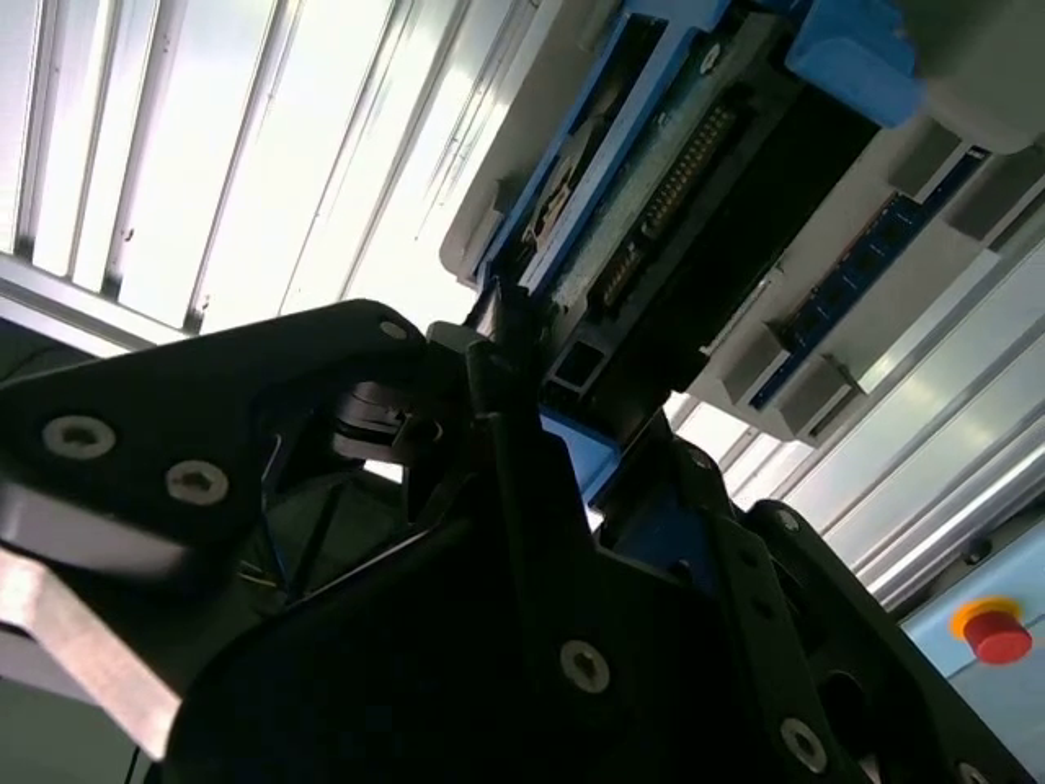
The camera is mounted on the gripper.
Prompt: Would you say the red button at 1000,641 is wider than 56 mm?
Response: No

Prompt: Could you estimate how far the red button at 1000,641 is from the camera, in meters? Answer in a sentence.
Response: The range from the camera to the red button at 1000,641 is 0.345 m.

